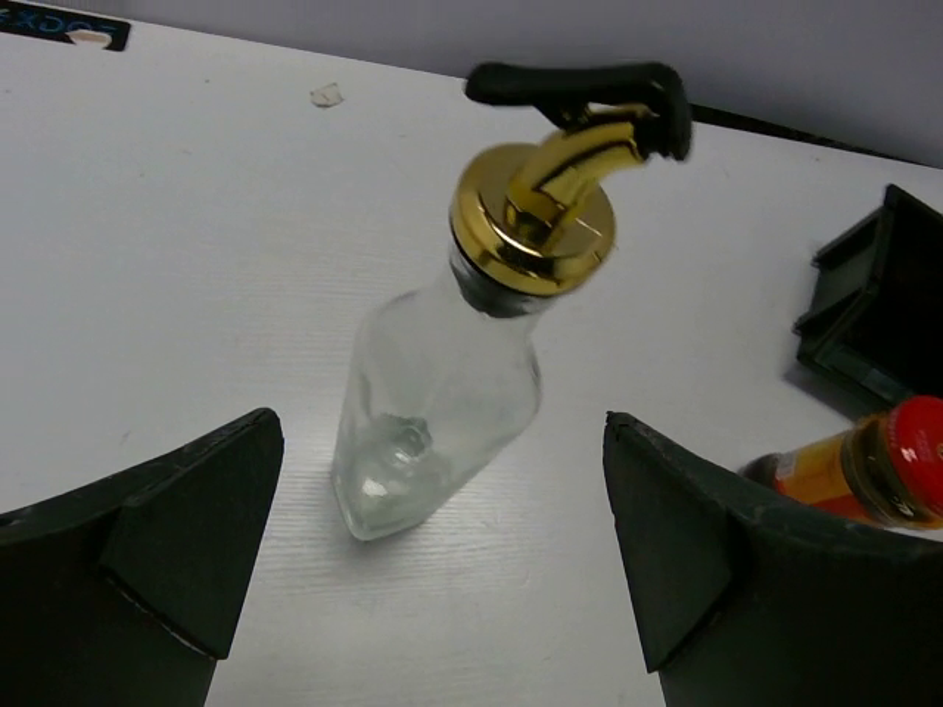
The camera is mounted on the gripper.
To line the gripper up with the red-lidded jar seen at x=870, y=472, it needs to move 9 inches to the right.
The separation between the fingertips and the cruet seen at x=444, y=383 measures 1 inch.
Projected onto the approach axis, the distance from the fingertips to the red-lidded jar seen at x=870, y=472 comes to 3 inches.
